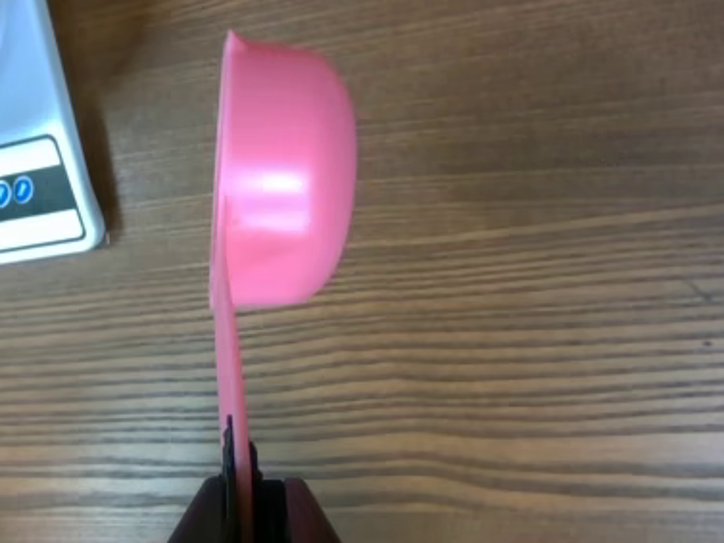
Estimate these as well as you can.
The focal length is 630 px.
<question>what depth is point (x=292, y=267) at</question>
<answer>Around 14.6 centimetres.</answer>
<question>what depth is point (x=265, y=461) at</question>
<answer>Around 34.2 centimetres.</answer>
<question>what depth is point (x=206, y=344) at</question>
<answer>Around 32.8 centimetres.</answer>
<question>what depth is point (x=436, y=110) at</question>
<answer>Around 28.7 centimetres.</answer>
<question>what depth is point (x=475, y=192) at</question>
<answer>Around 29.4 centimetres.</answer>
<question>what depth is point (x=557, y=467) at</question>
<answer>Around 32.4 centimetres.</answer>
